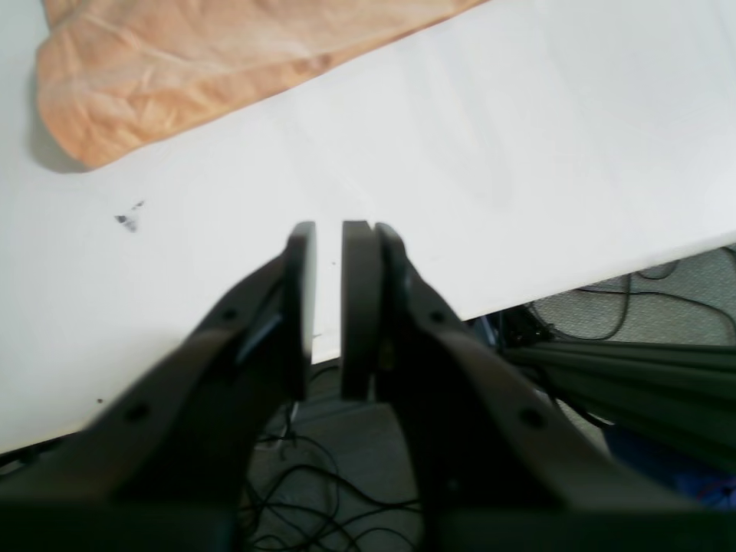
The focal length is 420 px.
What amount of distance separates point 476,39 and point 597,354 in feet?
1.110

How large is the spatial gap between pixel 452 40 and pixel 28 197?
24.6 centimetres

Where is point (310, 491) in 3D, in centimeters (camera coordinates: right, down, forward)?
(-13.3, 49.1, 93.2)

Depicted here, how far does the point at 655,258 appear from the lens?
18.8 centimetres

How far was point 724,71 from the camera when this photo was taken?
195 millimetres

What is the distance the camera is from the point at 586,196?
0.194m

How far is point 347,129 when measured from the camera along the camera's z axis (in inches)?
8.21

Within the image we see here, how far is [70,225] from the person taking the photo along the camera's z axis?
217mm

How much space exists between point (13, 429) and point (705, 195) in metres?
0.356

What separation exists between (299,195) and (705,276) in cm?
109.3

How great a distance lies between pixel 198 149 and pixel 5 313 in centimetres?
14.3

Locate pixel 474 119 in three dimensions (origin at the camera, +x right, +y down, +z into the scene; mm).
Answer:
(50, -74, 203)

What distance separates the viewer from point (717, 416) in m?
0.244

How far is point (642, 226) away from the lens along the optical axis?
0.190 metres

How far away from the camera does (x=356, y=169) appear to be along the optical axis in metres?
0.205

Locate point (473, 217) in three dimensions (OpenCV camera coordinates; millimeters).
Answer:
(48, -27, 197)

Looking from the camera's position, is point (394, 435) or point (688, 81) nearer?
point (688, 81)

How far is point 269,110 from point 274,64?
23 mm

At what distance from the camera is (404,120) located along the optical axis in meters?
0.206

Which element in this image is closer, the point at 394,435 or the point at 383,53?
the point at 383,53

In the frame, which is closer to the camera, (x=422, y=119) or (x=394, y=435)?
(x=422, y=119)
